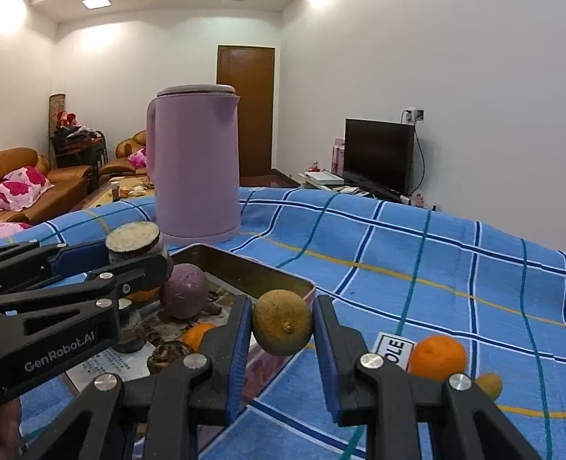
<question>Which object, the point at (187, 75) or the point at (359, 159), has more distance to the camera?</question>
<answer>The point at (187, 75)</answer>
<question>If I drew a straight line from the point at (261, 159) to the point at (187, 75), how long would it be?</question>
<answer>Roughly 1.75 m</answer>
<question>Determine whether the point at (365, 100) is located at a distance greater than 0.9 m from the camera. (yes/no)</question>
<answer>Yes</answer>
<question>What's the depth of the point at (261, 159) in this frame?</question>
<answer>Roughly 4.57 m</answer>
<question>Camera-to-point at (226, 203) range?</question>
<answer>Roughly 0.43 m</answer>
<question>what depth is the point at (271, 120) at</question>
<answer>Roughly 4.40 m</answer>
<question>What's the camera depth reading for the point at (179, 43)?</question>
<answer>Roughly 3.56 m</answer>
